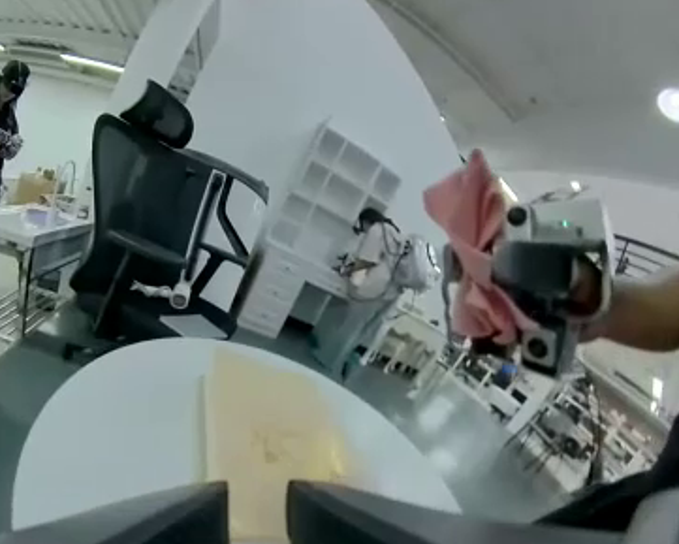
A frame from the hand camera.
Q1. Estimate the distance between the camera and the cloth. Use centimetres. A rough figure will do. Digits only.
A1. 16

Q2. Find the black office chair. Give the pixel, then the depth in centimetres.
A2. (x=162, y=221), 110cm

